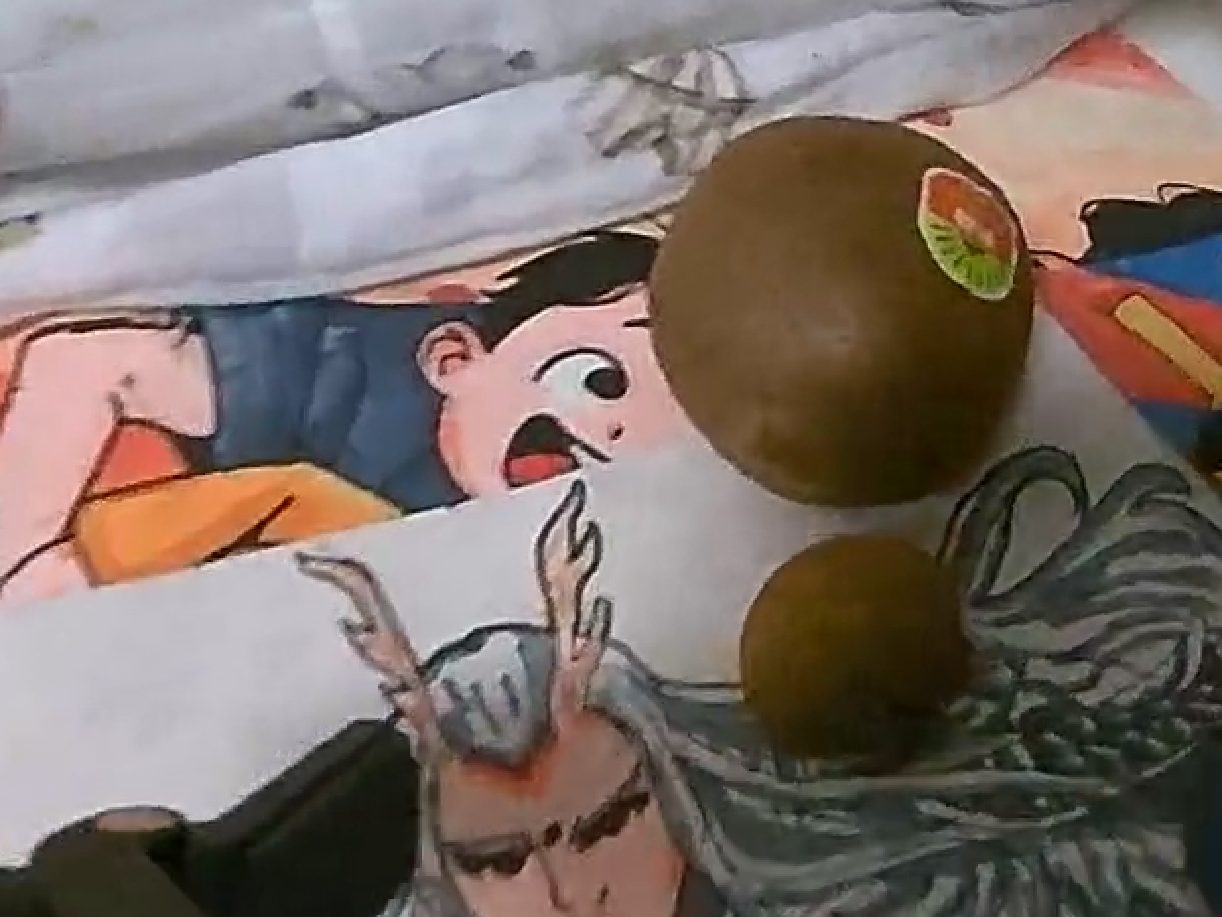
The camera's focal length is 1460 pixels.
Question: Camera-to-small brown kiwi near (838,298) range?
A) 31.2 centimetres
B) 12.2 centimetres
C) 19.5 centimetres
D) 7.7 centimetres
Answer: C

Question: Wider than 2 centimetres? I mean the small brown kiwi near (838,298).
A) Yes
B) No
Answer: A

